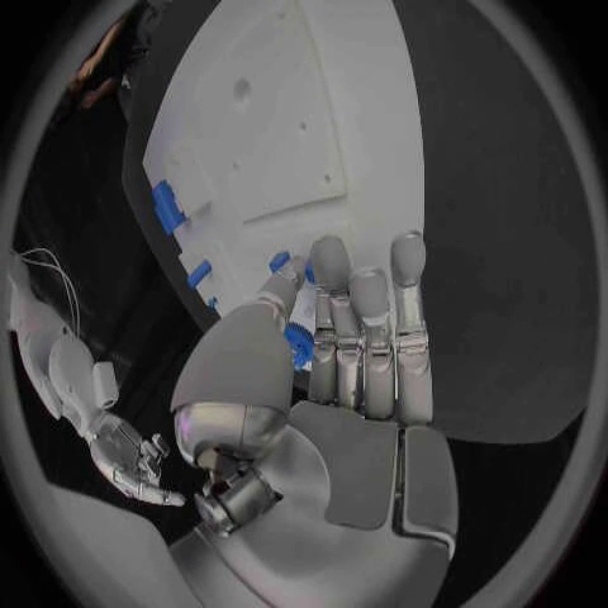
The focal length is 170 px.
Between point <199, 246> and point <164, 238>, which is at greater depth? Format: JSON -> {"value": "point <164, 238>"}
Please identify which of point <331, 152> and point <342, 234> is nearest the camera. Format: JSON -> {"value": "point <331, 152>"}
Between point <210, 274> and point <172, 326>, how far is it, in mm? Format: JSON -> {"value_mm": 986}
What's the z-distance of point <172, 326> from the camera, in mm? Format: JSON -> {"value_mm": 911}
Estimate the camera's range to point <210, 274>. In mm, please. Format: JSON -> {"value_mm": 244}
